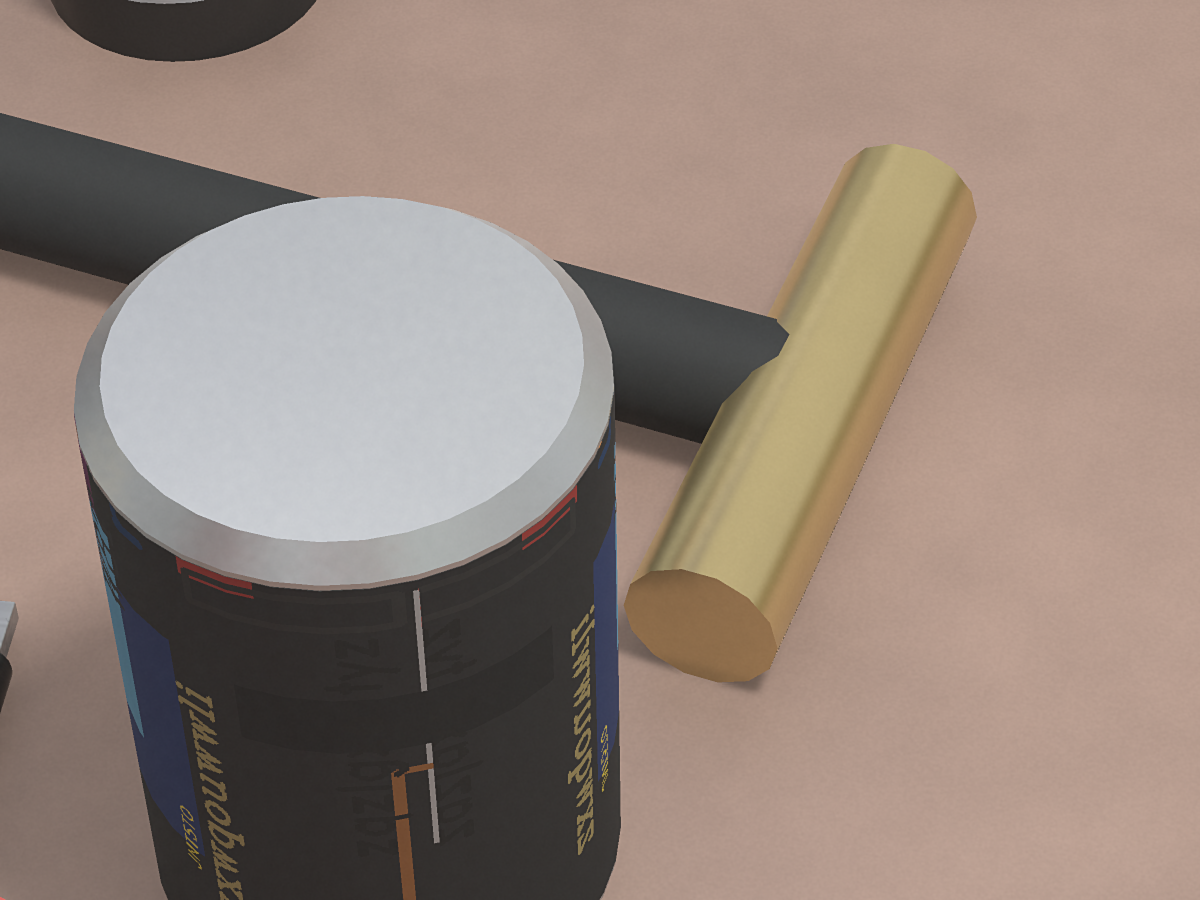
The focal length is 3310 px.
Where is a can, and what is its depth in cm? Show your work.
Pixel: (362, 557)
Edge pixels: (99, 553), (616, 546)
Span in the image = √((616 − 99)² + (553 − 546)²) = 517 px
Physical span ≈ 7.2 cm
Depth = focal length × physical span ÷ span in the image = 3310 × 7.2 ÷ 517 = 46.1 cm
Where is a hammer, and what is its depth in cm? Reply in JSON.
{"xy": [673, 358], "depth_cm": 57.3}
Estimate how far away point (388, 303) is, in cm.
45.9
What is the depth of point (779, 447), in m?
0.55
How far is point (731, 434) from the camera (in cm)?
55.8
